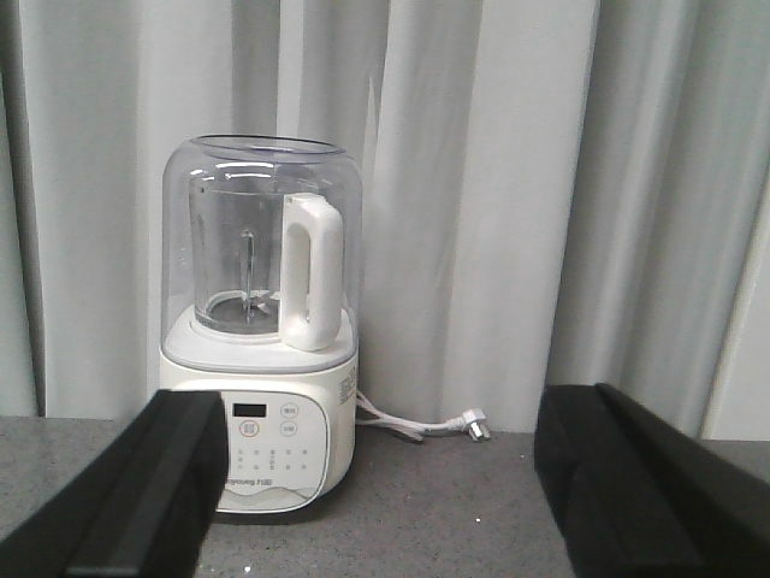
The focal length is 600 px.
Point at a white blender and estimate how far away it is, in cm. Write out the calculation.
Pixel: (262, 211)
Edges: (162, 323), (356, 327)
Size in pixels = sqrt((356 - 162)^2 + (327 - 323)^2) = 194 px
Real size: about 19.9 cm
Distance = focal length * real size / size in pixels = 600 * 19.9 / 194 = 61.5 cm
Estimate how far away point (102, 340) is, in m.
0.729
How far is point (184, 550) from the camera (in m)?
0.085
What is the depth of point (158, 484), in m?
0.082
